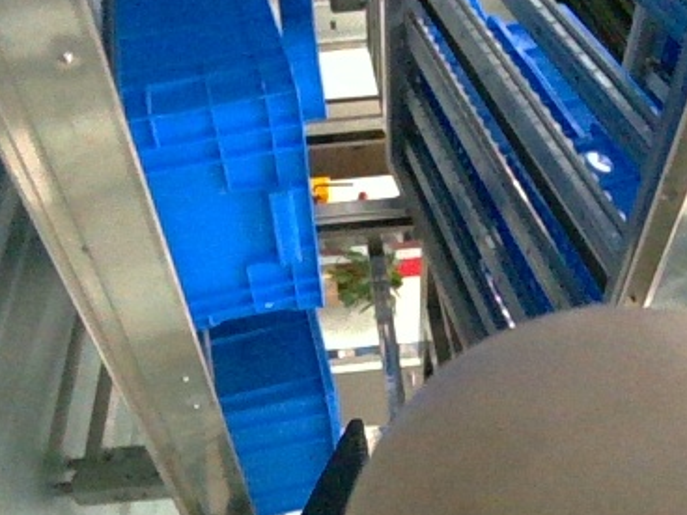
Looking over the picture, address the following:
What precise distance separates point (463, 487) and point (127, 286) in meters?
0.570

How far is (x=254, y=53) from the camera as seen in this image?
664 millimetres

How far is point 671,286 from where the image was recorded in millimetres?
753

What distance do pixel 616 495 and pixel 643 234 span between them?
0.695 m

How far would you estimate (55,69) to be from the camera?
0.508 m

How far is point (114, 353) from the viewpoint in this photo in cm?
67.4

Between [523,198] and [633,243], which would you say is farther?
[523,198]

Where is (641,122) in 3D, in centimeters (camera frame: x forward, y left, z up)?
(85.7, -33.9, 15.4)

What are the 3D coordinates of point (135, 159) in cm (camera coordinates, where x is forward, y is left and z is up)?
(55.8, 15.2, 7.2)

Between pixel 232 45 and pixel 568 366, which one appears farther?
pixel 232 45

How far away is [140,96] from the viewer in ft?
2.071

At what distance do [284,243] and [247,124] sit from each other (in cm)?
13.3

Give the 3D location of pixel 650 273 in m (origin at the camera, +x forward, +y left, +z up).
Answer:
(0.737, -0.302, -0.016)

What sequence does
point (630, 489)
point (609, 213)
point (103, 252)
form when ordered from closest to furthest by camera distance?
point (630, 489)
point (103, 252)
point (609, 213)

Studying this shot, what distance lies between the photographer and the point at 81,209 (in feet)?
1.884

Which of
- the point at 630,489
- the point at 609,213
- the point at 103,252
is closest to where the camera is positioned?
the point at 630,489

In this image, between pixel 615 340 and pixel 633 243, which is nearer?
pixel 615 340

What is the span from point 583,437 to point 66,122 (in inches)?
20.42

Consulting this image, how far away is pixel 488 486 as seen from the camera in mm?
80

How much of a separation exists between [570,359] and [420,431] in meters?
0.019

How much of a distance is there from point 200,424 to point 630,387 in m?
0.755

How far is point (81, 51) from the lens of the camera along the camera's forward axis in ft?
1.654

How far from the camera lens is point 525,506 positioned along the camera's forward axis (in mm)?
78
